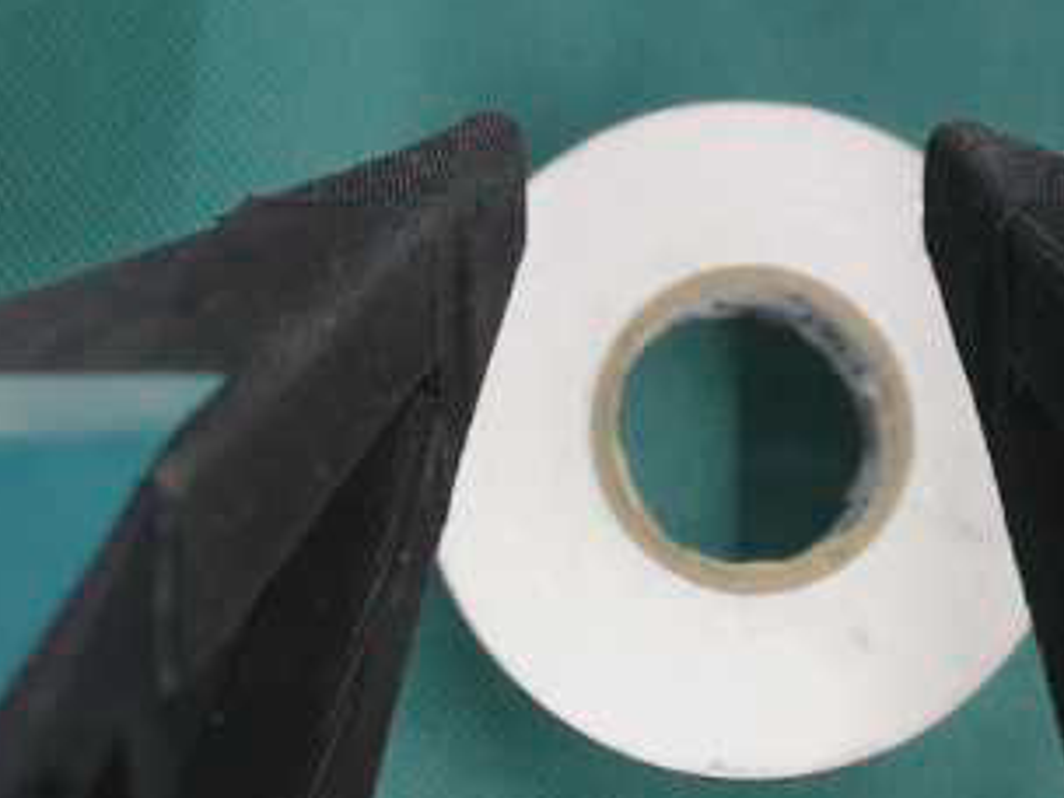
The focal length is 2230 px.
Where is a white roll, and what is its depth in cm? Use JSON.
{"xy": [694, 663], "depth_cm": 24.8}
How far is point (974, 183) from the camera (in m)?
0.145
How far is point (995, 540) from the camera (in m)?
0.254
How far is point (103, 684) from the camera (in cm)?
8.2
